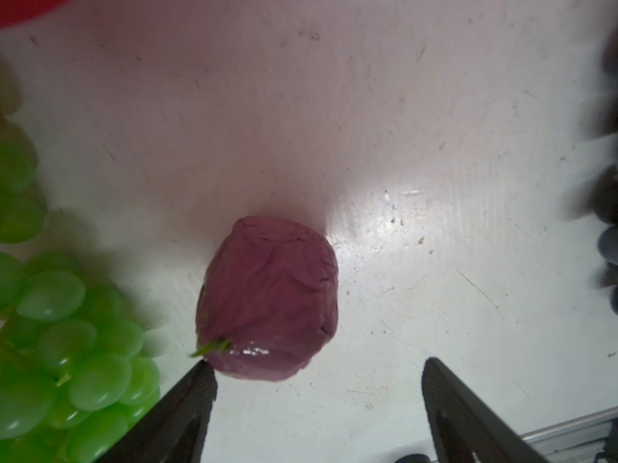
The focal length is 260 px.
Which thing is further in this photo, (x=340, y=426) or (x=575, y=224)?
(x=340, y=426)

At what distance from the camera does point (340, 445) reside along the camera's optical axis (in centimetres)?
20.9

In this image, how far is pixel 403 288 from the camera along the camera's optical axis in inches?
5.69

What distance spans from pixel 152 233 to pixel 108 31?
0.071m

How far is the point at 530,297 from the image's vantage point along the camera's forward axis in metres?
0.155

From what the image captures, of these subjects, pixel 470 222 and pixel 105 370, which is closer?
pixel 105 370

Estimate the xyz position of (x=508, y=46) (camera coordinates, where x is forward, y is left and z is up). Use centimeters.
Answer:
(9.6, -7.6, 6.6)

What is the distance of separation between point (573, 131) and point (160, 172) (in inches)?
7.11

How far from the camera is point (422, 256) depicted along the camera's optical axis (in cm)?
13.6

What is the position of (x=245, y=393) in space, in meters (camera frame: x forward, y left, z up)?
(0.172, 0.042, -0.099)

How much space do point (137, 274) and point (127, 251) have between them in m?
0.012

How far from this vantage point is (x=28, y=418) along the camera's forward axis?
89 millimetres

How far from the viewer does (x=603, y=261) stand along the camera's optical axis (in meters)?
0.148

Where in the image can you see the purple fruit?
(269, 298)

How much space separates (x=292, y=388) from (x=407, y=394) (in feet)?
0.276

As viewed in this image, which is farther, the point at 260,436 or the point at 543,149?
the point at 260,436

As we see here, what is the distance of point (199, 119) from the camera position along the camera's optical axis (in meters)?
0.100

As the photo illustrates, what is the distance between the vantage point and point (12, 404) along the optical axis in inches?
3.43
